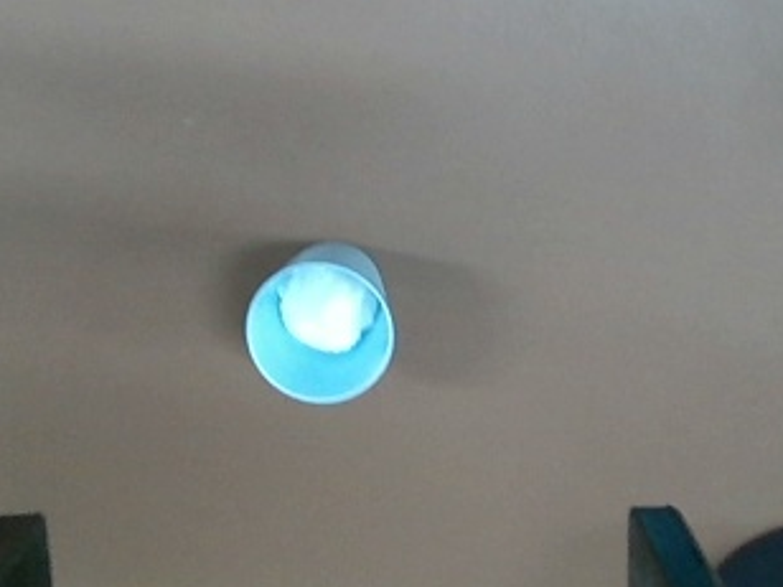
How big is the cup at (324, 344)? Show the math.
Real size ~ 8.2 cm
Edge pixels: (295, 257), (343, 399)
Apparent size = sqrt((343 - 295)**2 + (399 - 257)**2) = 150 px
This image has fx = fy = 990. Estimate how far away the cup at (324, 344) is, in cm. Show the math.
Depth = focal length * real size / apparent size = 990 * 8.2 / 150 = 54.1 cm
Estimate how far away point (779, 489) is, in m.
0.60
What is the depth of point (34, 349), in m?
0.60
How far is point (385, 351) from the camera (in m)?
0.53
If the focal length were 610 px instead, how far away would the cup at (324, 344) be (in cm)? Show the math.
Depth = focal length * real size / apparent size = 610 * 8.2 / 150 = 33.3 cm
